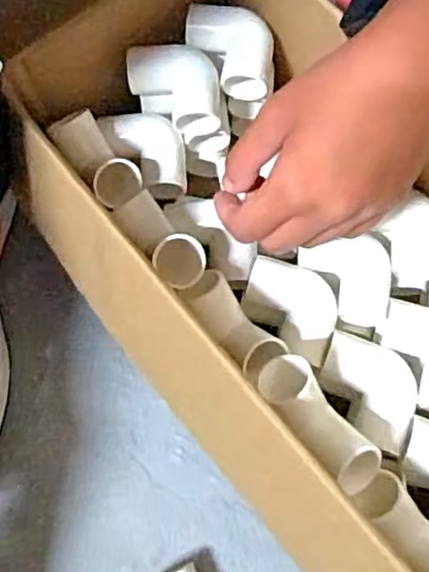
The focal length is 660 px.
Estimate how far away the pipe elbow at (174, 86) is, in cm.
40.6
